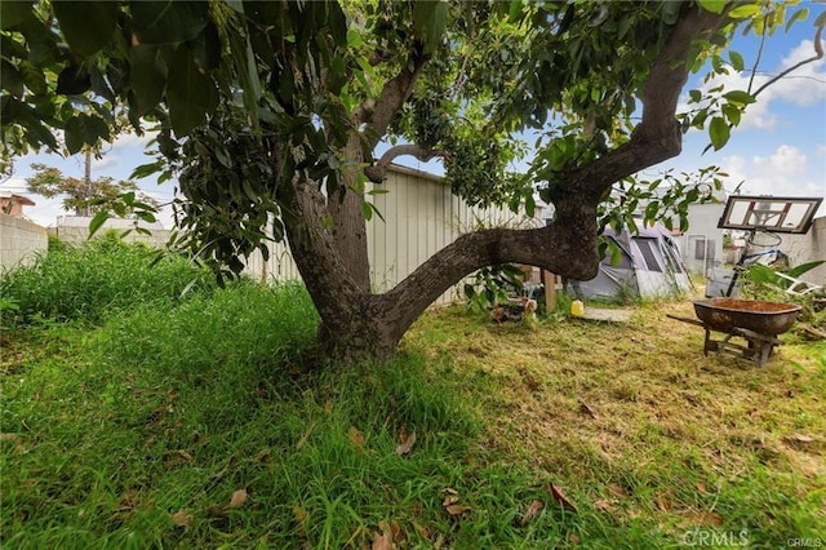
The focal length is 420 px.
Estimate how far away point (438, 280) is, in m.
2.931
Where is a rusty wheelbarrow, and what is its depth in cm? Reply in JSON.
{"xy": [742, 325], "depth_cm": 361.1}
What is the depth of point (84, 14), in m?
1.232
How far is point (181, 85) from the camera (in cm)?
131.5
